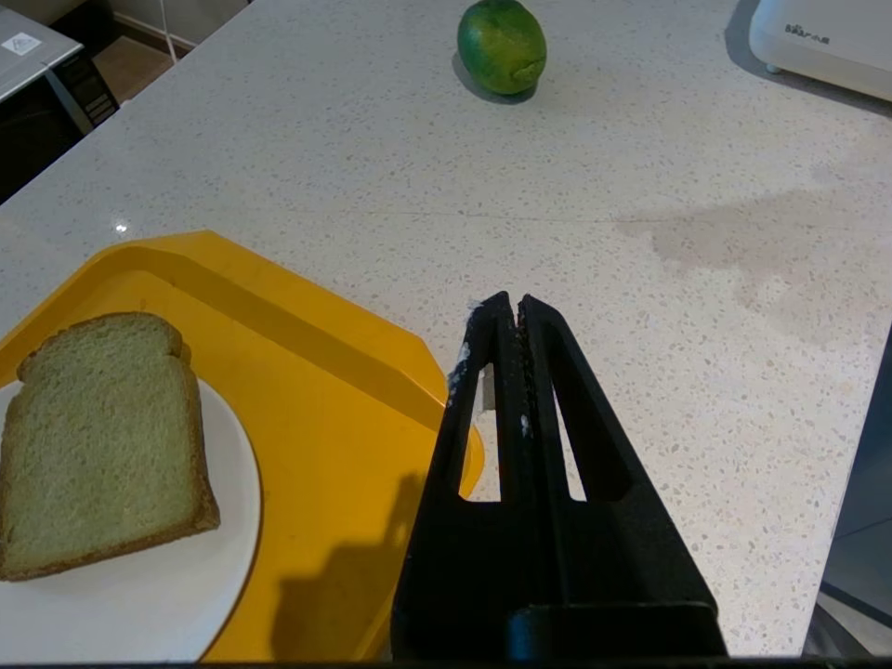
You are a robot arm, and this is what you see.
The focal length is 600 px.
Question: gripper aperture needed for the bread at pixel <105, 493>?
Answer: Something like 11.0 centimeters.

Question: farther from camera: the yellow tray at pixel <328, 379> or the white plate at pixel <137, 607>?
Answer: Probably the yellow tray.

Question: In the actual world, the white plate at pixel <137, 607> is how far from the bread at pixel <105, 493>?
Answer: Approximately 6.1 centimeters.

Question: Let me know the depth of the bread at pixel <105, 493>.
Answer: It's about 31.4 centimeters away.

